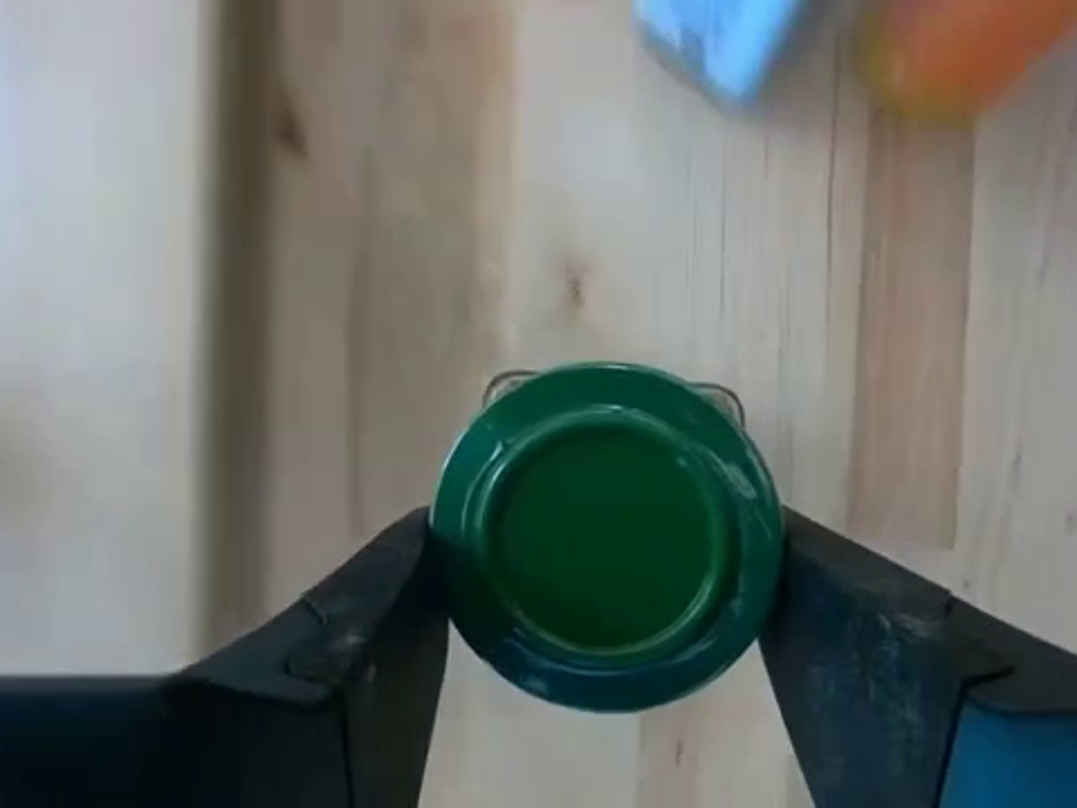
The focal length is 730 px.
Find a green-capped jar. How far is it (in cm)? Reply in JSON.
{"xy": [604, 535], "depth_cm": 9.0}
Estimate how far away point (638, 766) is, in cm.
21.8
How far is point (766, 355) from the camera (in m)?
0.211
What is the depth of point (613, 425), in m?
0.089
